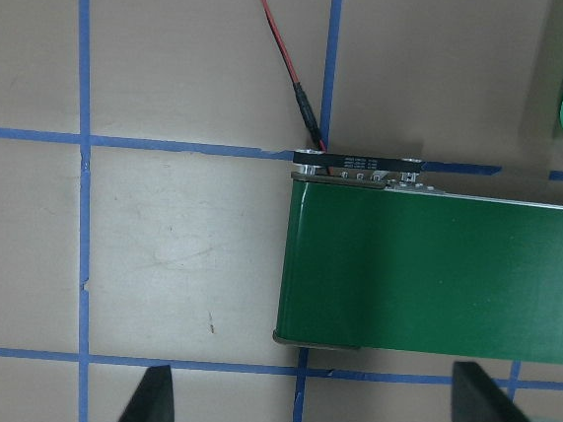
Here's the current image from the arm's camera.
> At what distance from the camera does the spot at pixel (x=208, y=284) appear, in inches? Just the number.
19.1
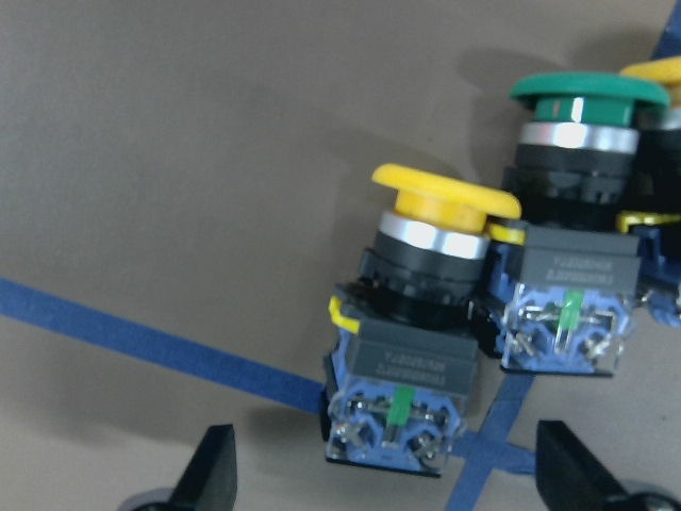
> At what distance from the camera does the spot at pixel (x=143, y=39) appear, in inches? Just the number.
5.1
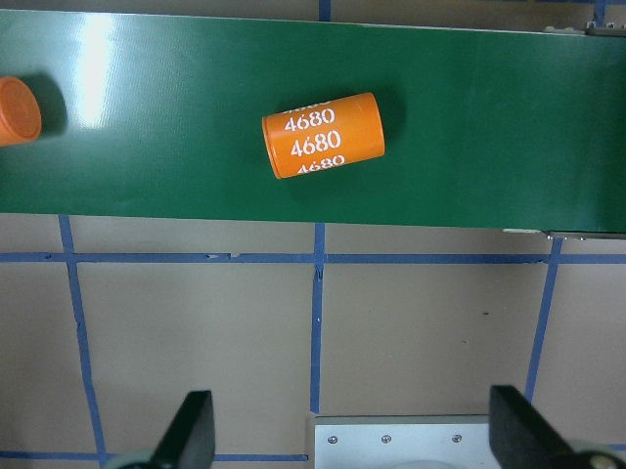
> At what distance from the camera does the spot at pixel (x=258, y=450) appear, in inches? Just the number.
20.7
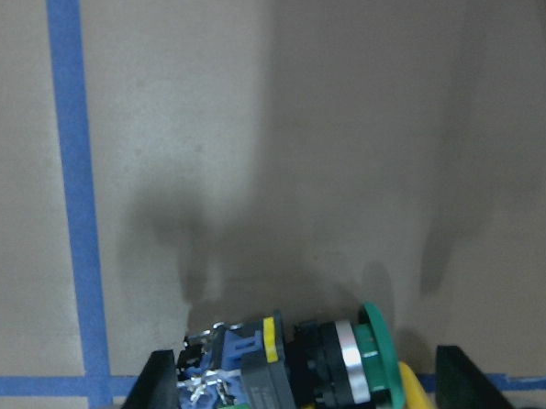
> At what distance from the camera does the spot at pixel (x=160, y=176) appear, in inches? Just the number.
5.8
